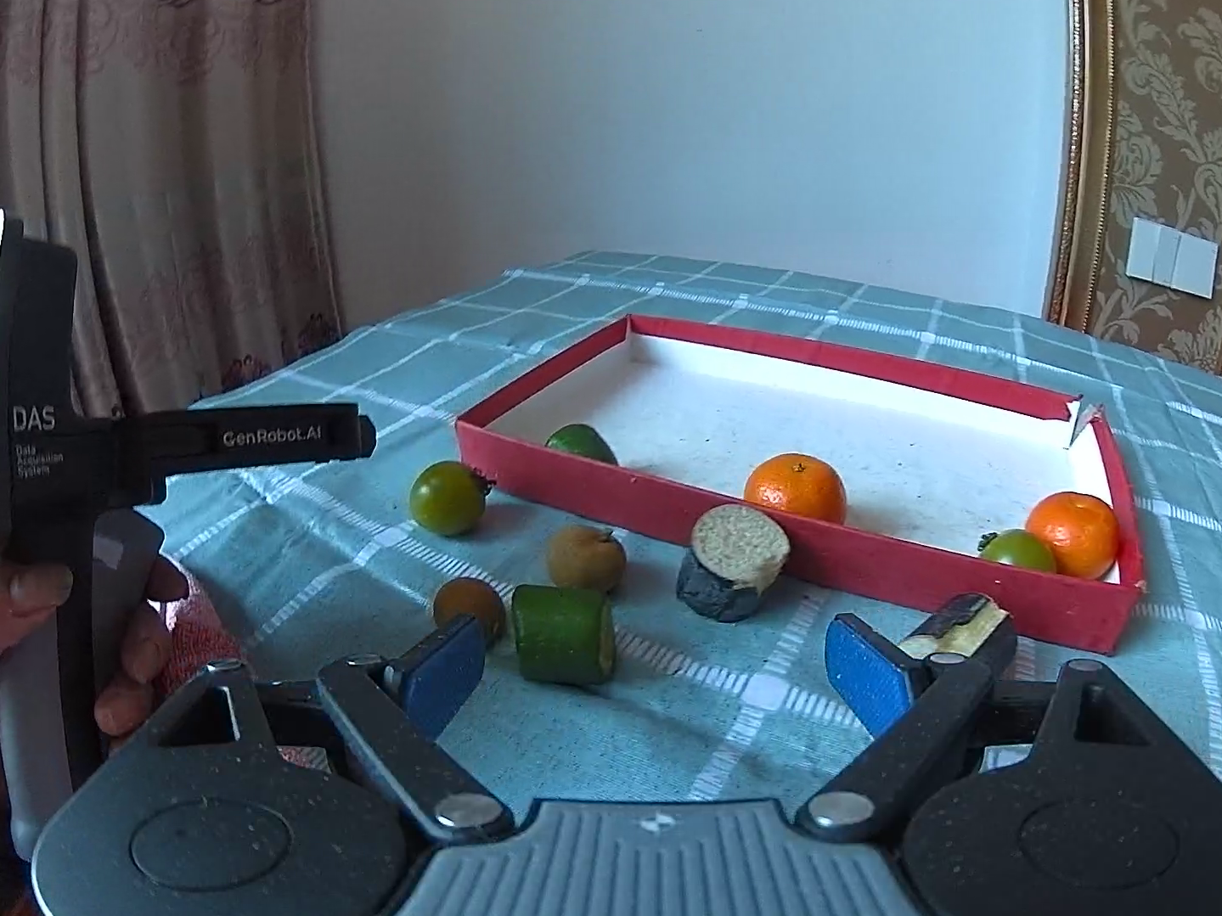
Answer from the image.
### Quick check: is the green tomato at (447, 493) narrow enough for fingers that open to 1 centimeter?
no

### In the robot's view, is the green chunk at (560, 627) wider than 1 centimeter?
yes

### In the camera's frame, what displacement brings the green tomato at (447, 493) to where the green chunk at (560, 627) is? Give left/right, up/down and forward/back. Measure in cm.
6.0 to the right, 3.9 down and 7.3 back

